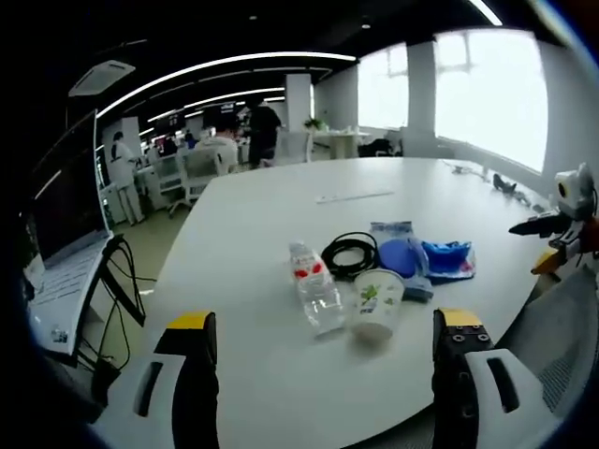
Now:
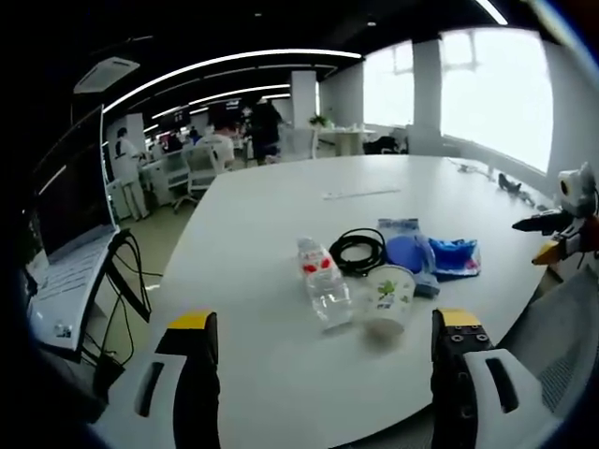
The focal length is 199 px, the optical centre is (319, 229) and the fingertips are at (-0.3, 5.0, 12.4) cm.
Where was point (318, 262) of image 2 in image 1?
[309, 267]
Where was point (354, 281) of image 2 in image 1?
[346, 285]
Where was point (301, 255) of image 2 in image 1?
[293, 260]
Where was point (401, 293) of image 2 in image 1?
[384, 297]
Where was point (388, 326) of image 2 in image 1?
[376, 331]
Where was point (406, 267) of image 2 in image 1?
[396, 270]
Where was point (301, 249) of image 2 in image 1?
[293, 254]
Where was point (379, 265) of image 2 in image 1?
[371, 269]
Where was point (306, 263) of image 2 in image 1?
[297, 268]
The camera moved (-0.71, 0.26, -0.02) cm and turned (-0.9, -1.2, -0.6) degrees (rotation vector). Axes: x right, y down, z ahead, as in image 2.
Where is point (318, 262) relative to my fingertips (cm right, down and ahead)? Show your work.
In image 1: (309, 267)
Lens distortion: small
With the camera's turn undone = (309, 267) rotated by (0.9, 1.2, 0.6) degrees = (313, 264)
Shift in x = 313 − 318 = -5 px, too small to triangulate
Depth ≈ 28.9 cm
Right of the camera = (x − centre x) × depth / focal length = (318 − 319) × 28.9 / 199 = -0.1 cm
Down from the camera = (y − centre y) × depth / focal length = (262 − 229) × 28.9 / 199 = 4.8 cm
From the fingertips = (right, down, depth) − fingertips = (-0.1, 4.8, 28.9) − (-0.3, 5.0, 12.4) = (0.2, -0.2, 16.5) cm
Is that point where the fingertips would close? no
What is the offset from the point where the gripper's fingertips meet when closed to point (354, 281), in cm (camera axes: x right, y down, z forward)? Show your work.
In image 1: (346, 285)
Lens distortion: small
With the camera's turn undone = (346, 285) rotated by (0.9, 1.2, 0.6) degrees = (350, 282)
Shift in x = 350 − 354 = -4 px, too small to triangulate
Depth ≈ 32.6 cm
Right of the camera ≈ 6.0 cm
Down from the camera ≈ 8.8 cm
From the fingertips = (right, down, depth) − fingertips = (6.0, 8.8, 32.6) − (-0.3, 5.0, 12.4) = (6.3, 3.8, 20.2) cm
Is that point where the fingertips would close? no
